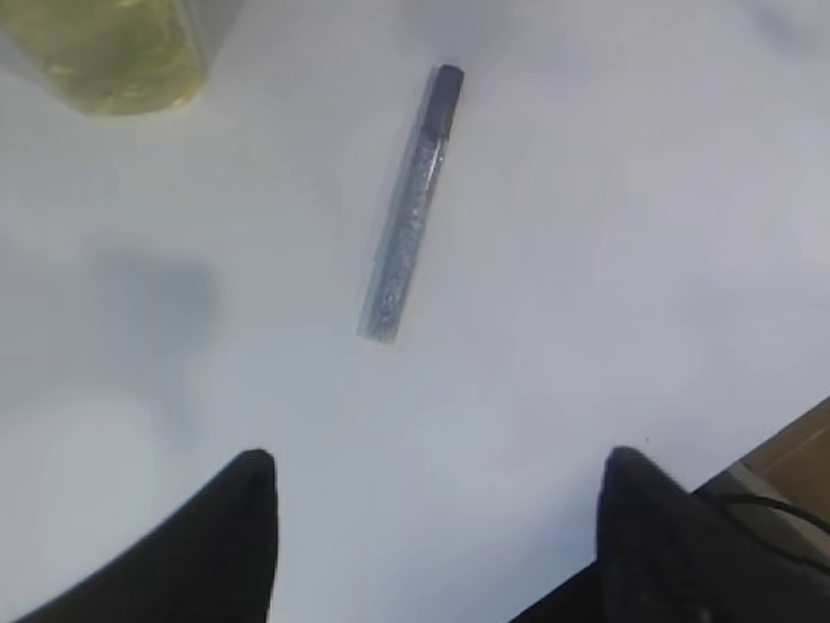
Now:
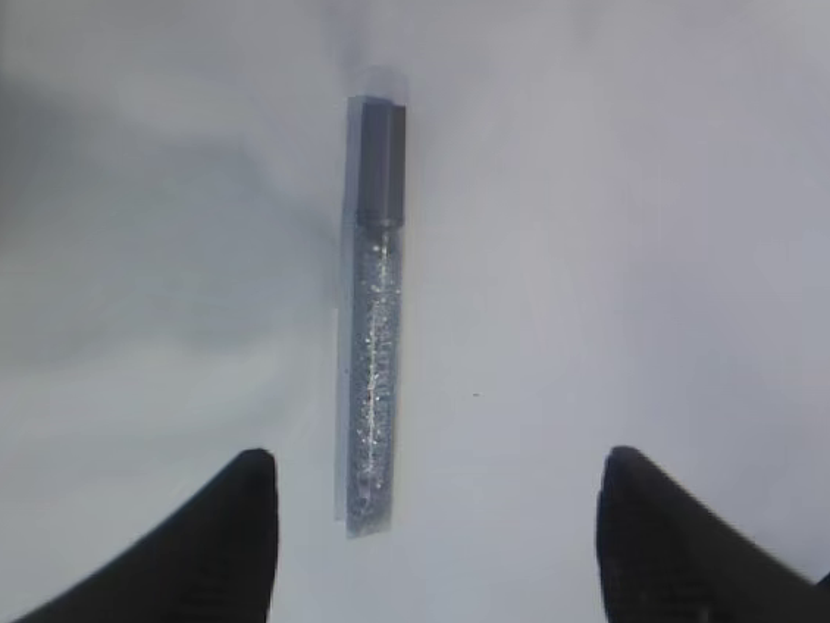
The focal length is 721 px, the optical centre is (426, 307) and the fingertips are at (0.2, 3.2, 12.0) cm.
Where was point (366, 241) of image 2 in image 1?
[426, 140]
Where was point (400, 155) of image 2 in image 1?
[456, 97]
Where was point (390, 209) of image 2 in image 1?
[444, 125]
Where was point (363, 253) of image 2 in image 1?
[422, 147]
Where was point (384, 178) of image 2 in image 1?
[444, 106]
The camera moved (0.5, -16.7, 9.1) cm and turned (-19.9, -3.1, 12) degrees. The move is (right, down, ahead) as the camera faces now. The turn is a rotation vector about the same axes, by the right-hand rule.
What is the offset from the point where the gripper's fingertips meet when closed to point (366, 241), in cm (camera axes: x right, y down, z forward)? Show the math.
Same point in image 1: (426, 140)
Lens distortion: small
Corrected for the turn = (426, 140) rotated by (19.9, 3.1, -12) degrees = (399, -158)
Disparity in y = -158 − 241 = -399 px
Pixels from centre = -158 − 307 = -465 px
Depth = (focal length × move down − pixels from centre × move ahead) ÷ disparity = (721 × (-16.7) − (-465) × 9.1) ÷ (-399) = (-12040.7 − (-4231.5)) ÷ (-399) = -7809.2 ÷ (-399) = 19.6 cm
Right of the camera = (x − centre x) × depth ÷ focal length = (366 − 426) × 19.6 ÷ 721 = -1.6 cm
Down from the camera = (y − centre y) × depth ÷ focal length = (241 − 307) × 19.6 ÷ 721 = -1.8 cm
From the fingertips = (right, down, depth) − fingertips = (-1.6, -1.8, 19.6) − (0.2, 3.2, 12.0) = (-1.8, -5.0, 7.6) cm
Would closing now pinch that exact spot? no
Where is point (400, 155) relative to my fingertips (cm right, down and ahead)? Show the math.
Same point in image 1: (456, 97)
Lens distortion: small
Corrected for the turn = (456, 97) rotated by (19.9, 3.1, -12) degrees = (422, -225)
Disparity in y = -225 − 155 = -380 px
Pixels from centre = -225 − 307 = -532 px
Depth = (focal length × move down − pixels from centre × move ahead) ÷ disparity = (721 × (-16.7) − (-532) × 9.1) ÷ (-380) = (-12040.7 − (-4841.2)) ÷ (-380) = -7199.5 ÷ (-380) = 18.9 cm
Right of the camera = (x − centre x) × depth ÷ focal length = (400 − 426) × 18.9 ÷ 721 = -0.7 cm
Down from the camera = (y − centre y) × depth ÷ focal length = (155 − 307) × 18.9 ÷ 721 = -4.0 cm
From the fingertips = (right, down, depth) − fingertips = (-0.7, -4.0, 18.9) − (0.2, 3.2, 12.0) = (-0.9, -7.2, 6.9) cm
Would closing now pinch that exact spot? no
